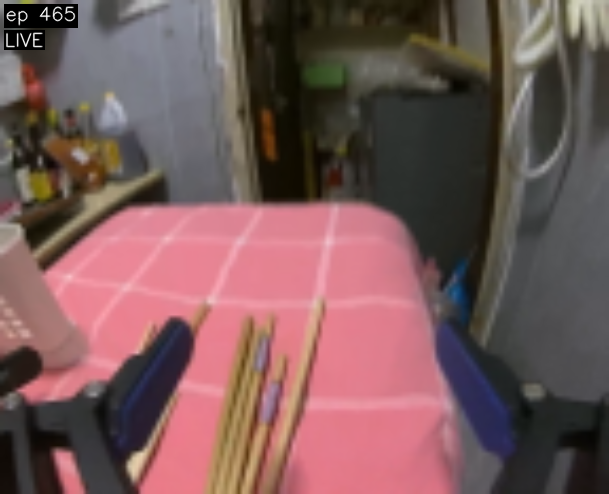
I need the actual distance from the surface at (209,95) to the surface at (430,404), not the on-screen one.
31.6 inches.

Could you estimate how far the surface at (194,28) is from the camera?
25.9 inches.

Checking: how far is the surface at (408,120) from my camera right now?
40.8 inches.

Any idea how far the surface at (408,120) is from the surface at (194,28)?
29.5 inches.

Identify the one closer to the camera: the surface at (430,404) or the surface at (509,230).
The surface at (430,404).

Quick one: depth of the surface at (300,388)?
8.6 inches.

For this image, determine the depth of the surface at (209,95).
29.2 inches.

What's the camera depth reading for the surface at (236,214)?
18.8 inches.

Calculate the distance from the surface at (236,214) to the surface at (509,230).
28.9 inches.

